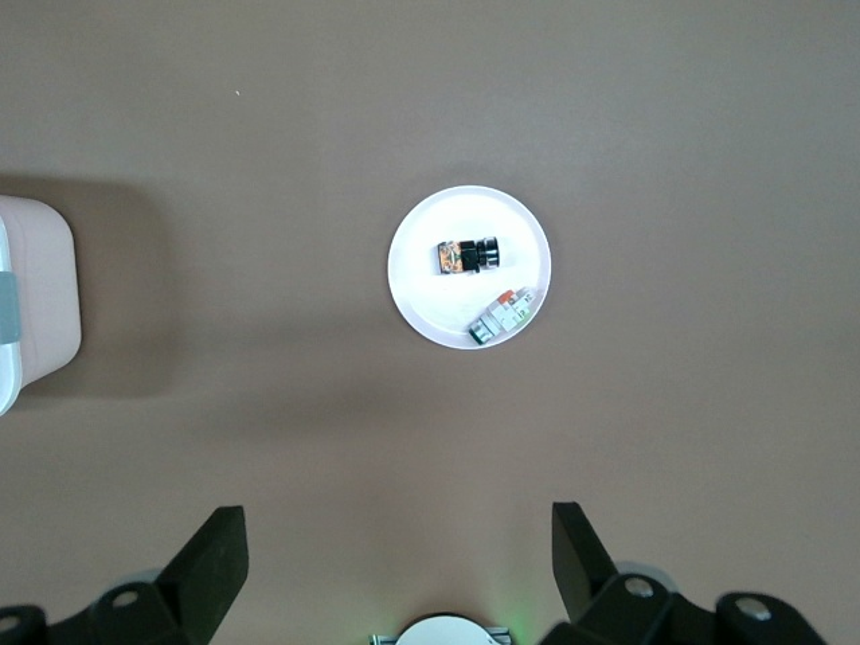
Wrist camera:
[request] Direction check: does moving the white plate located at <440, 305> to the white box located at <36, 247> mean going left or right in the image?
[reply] left
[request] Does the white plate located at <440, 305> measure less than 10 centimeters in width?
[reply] no
